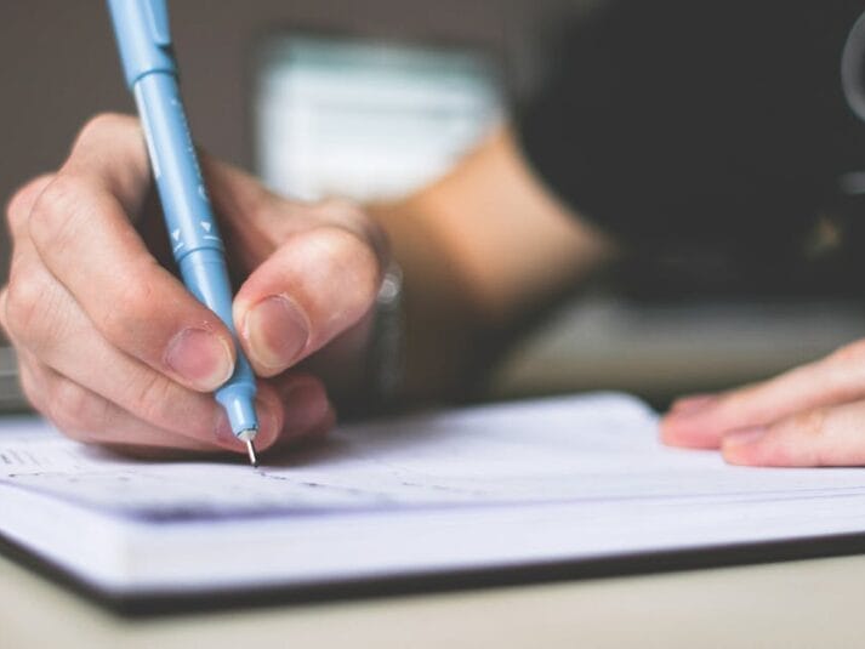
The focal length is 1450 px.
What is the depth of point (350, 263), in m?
0.351
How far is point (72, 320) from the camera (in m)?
0.341
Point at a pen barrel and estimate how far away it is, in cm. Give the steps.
Location: (188, 206)
Edge pixels: (148, 75), (252, 420)
Apparent size = √((252 - 148)² + (420 - 75)²) = 360 px
Physical size ≈ 8.6 cm
Depth = focal length · physical size / apparent size = 1450 · 8.6 / 360 = 34.6 cm
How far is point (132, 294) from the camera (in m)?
0.318
